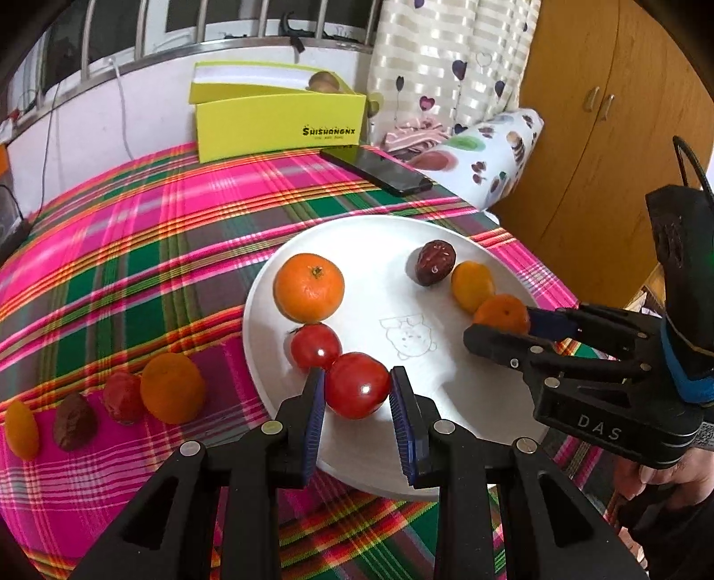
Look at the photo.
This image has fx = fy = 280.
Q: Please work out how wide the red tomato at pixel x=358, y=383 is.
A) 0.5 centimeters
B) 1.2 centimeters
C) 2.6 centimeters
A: C) 2.6 centimeters
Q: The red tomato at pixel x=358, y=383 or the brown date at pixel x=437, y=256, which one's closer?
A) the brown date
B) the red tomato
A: B) the red tomato
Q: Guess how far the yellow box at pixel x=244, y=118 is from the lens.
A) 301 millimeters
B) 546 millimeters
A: A) 301 millimeters
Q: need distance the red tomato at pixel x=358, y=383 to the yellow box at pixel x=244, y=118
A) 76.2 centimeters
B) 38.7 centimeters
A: B) 38.7 centimeters
